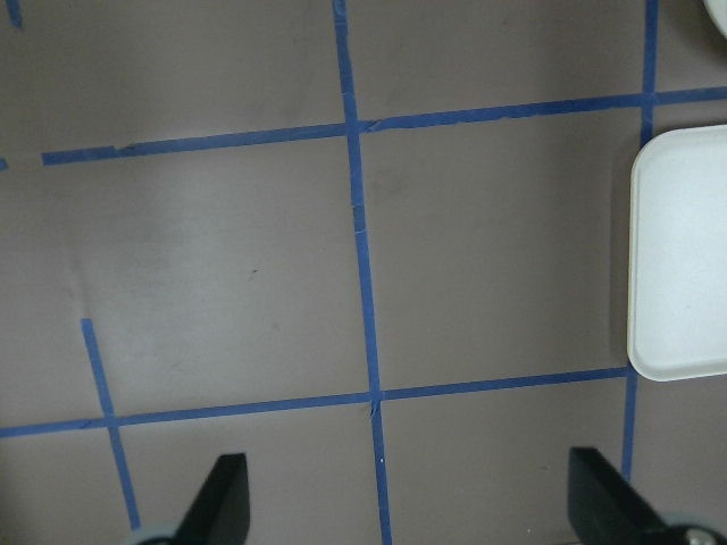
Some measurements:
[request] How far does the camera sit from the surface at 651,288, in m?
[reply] 0.46 meters
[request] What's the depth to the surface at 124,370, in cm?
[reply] 48 centimeters
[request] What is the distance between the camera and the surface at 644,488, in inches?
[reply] 21 inches
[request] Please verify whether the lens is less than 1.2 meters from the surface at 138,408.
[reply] yep
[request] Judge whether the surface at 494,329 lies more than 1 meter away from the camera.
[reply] nope
